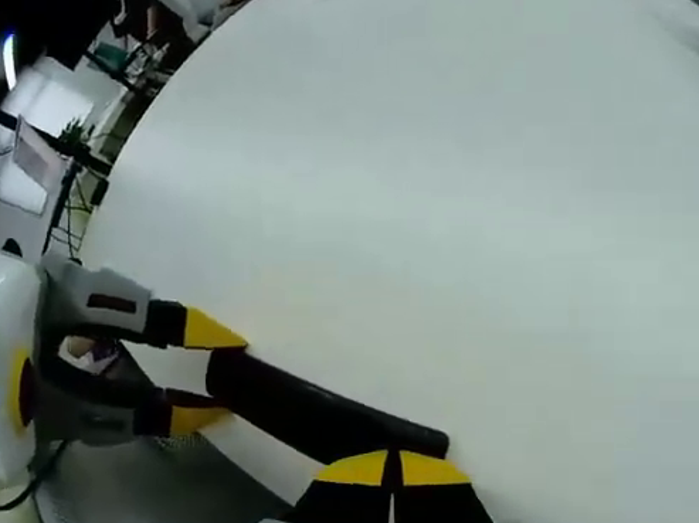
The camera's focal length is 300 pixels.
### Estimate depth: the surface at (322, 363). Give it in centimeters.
15.3

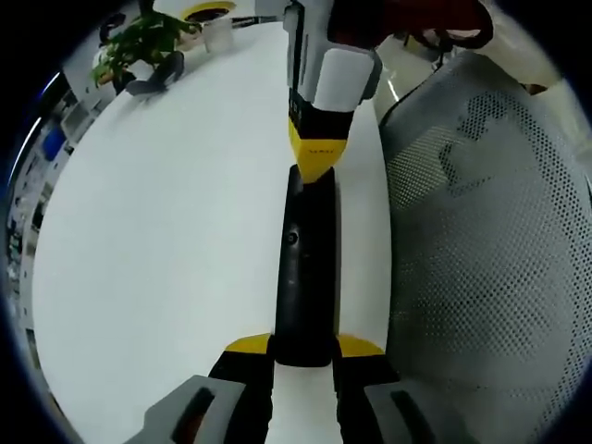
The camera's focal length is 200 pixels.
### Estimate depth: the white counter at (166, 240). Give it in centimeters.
14.9

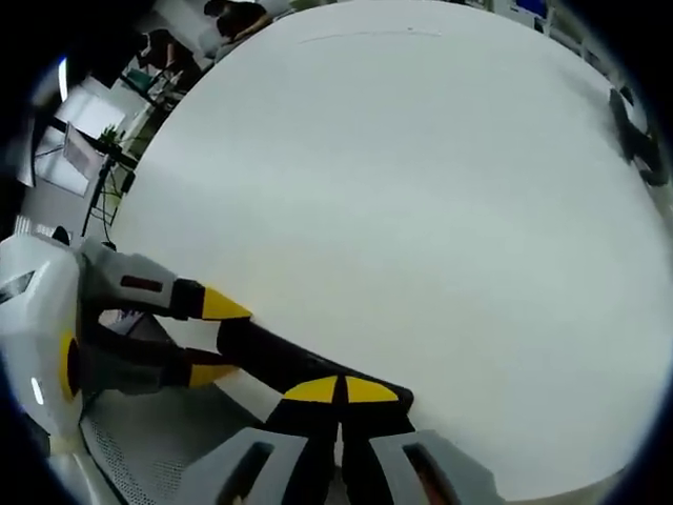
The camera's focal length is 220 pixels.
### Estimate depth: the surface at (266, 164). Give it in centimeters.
19.3

